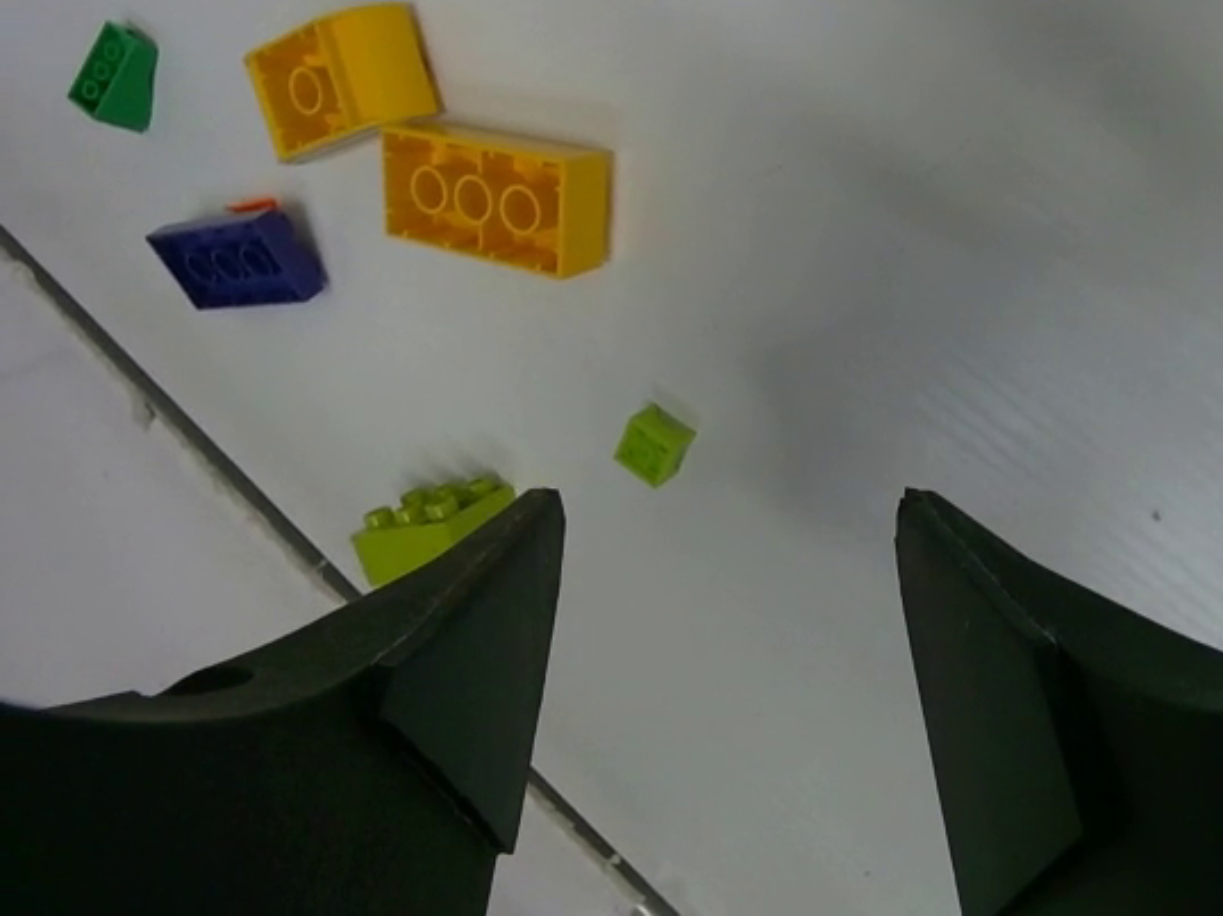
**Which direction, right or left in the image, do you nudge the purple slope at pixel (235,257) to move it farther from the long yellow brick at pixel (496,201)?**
left

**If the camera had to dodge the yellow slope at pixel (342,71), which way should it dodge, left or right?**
right

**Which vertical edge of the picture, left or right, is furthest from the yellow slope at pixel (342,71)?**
right

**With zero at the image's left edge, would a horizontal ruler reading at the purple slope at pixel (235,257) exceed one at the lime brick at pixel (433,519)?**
no

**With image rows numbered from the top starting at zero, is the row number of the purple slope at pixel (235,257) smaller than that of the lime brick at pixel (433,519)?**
yes

